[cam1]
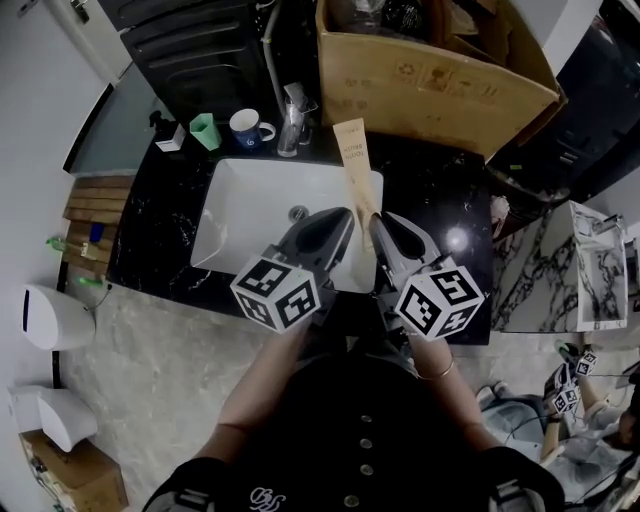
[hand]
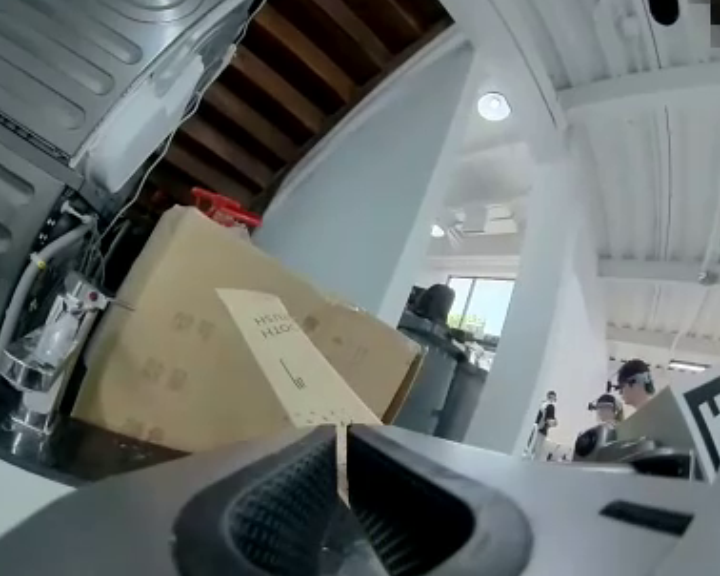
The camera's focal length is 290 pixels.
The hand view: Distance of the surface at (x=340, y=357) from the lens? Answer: roughly 47.0cm
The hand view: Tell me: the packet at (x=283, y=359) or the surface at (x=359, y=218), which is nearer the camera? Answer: the packet at (x=283, y=359)
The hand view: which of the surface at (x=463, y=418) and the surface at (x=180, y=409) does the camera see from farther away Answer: the surface at (x=463, y=418)
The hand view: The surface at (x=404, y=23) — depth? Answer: roughly 117.5cm
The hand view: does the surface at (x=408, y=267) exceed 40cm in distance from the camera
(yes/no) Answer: yes
